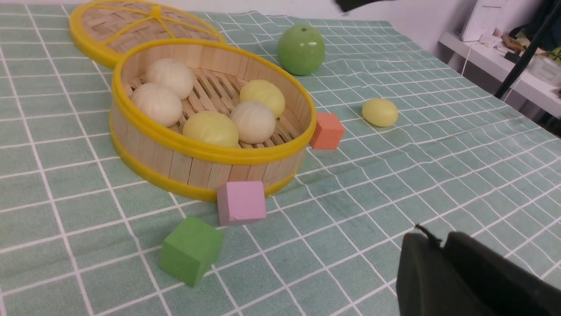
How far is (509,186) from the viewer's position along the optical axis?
23.52 inches

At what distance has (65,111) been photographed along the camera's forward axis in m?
0.425

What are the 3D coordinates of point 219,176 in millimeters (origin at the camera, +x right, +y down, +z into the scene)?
(-59, 12, 370)

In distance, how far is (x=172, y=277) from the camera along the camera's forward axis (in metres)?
0.317

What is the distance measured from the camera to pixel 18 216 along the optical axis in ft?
1.035

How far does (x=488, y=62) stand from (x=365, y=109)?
0.796 meters

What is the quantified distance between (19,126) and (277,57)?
43.4 centimetres

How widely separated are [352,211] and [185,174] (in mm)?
189

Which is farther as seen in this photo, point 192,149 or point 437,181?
point 437,181

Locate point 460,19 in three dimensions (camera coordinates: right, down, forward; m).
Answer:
(0.588, -0.474, 1.312)

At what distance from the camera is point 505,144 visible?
2.353 feet

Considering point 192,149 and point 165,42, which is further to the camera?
point 165,42

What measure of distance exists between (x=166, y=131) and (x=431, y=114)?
0.528 meters

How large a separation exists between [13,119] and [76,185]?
0.110m

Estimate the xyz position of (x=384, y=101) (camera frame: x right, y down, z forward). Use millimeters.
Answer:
(160, -96, 619)

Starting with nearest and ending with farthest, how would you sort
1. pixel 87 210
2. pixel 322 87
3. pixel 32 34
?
1. pixel 87 210
2. pixel 32 34
3. pixel 322 87

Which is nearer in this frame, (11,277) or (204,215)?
(11,277)

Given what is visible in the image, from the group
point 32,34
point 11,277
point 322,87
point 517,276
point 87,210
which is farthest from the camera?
point 322,87

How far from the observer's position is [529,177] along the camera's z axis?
0.645 meters

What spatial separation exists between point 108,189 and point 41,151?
0.076 metres

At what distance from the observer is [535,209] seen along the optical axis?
1.871 ft

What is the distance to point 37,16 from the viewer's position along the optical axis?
1.827ft

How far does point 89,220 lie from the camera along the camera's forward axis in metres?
0.332
